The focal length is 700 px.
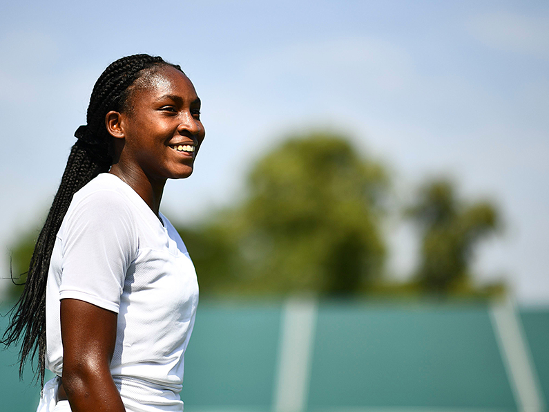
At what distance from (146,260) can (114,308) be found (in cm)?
18

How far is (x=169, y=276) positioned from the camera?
192 cm

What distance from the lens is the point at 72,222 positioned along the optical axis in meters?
1.84

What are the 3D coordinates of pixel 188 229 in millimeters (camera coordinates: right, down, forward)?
(-5525, 1537, 45320)

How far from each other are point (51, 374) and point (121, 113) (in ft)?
23.6

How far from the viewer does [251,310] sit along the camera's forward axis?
11.2 meters

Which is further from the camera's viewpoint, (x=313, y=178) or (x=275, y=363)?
(x=313, y=178)

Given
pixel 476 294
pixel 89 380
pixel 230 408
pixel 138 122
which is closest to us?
pixel 89 380

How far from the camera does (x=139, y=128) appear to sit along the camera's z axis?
6.76 ft

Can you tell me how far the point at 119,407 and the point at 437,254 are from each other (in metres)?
43.2

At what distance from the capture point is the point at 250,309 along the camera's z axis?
36.7 ft

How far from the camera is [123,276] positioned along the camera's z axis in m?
1.81

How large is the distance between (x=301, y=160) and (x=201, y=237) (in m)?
8.31

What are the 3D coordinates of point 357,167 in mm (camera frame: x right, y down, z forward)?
(5551, -2567, 47087)

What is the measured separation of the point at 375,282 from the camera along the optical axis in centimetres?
4428

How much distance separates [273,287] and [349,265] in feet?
17.5

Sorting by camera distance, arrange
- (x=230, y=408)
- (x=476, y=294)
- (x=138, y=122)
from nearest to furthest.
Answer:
(x=138, y=122) → (x=230, y=408) → (x=476, y=294)

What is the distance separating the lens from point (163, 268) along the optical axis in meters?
1.92

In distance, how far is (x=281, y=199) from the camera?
45.1 metres

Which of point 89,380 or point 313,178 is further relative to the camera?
point 313,178

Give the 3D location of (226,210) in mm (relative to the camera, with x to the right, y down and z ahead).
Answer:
(-3155, 297, 46518)

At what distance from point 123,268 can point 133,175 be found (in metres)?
0.37

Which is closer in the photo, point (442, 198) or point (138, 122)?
point (138, 122)
